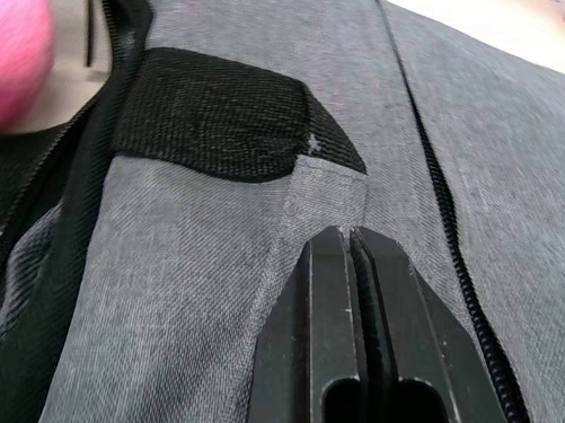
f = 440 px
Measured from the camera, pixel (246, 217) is 108 millimetres away.
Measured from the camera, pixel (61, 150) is 120 millimetres away.
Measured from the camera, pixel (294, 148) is 123 millimetres away.
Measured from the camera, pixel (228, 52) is 144 millimetres away.
